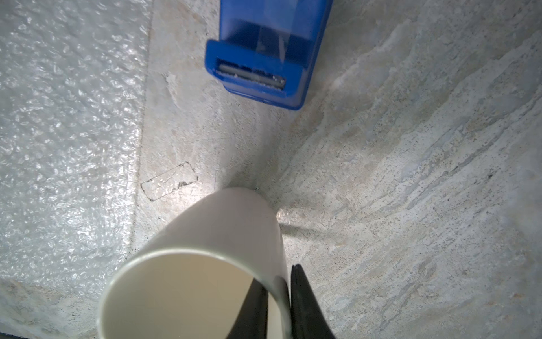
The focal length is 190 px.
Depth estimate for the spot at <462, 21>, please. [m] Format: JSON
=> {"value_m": 0.139}
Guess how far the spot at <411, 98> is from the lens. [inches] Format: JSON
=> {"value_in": 6.1}
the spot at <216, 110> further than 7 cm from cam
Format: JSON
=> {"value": true}
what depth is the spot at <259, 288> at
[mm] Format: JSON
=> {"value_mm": 77}
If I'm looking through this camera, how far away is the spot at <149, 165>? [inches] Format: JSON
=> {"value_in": 6.9}
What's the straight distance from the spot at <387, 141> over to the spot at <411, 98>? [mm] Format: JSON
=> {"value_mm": 35}
